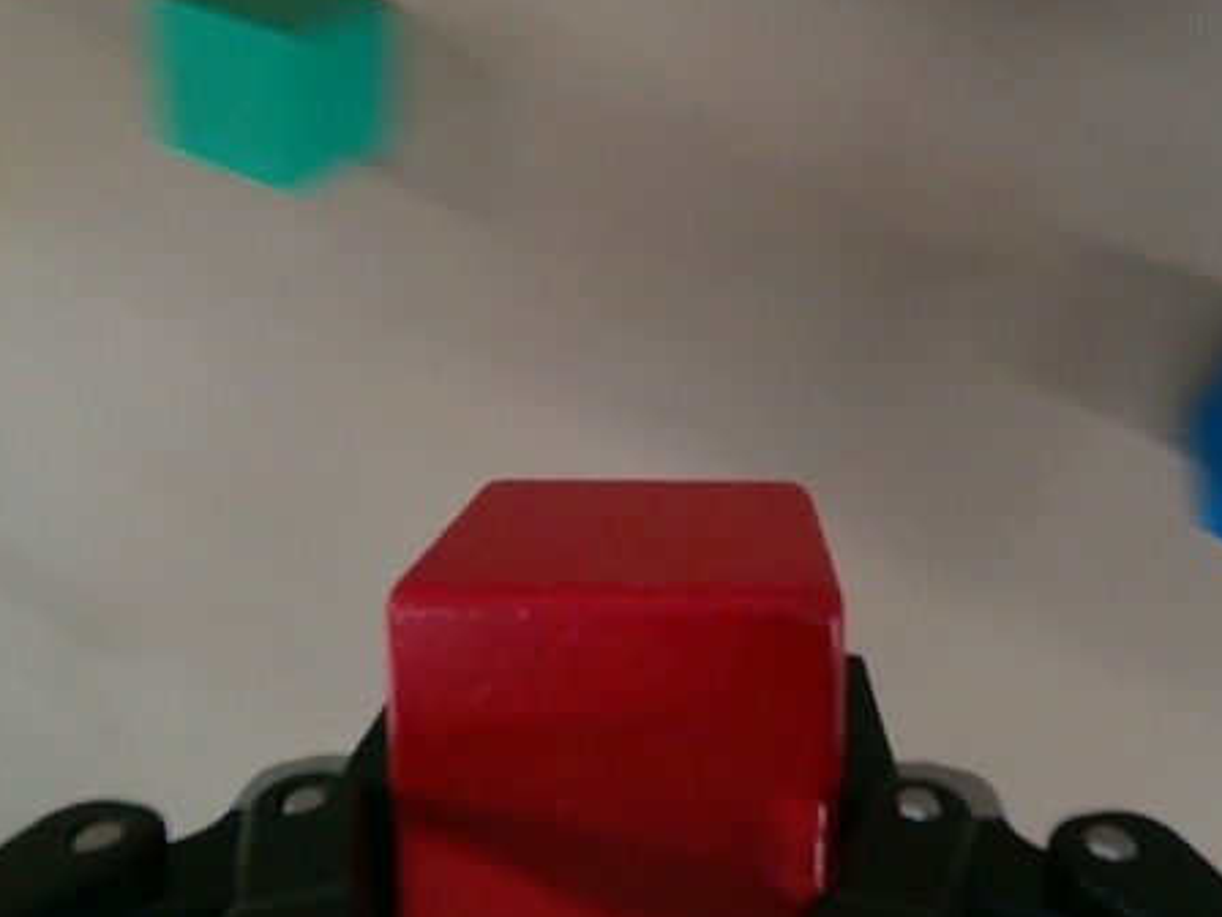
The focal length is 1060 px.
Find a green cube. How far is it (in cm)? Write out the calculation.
Location: (276, 72)
Edge pixels: (151, 76), (396, 76)
Size in pixels = 396 − 151 = 245 px
Real size ≈ 7.0 cm
Depth = focal length × real size ÷ size in pixels = 1060 × 7.0 ÷ 245 = 30.3 cm
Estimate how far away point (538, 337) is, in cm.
36.8
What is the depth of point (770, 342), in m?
0.341
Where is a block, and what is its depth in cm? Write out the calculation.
Location: (615, 653)
Edge pixels: (391, 728), (841, 728)
Size in pixels = 841 − 391 = 450 px
Real size ≈ 5.0 cm
Depth = focal length × real size ÷ size in pixels = 1060 × 5.0 ÷ 450 = 11.8 cm
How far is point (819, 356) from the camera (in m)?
0.339
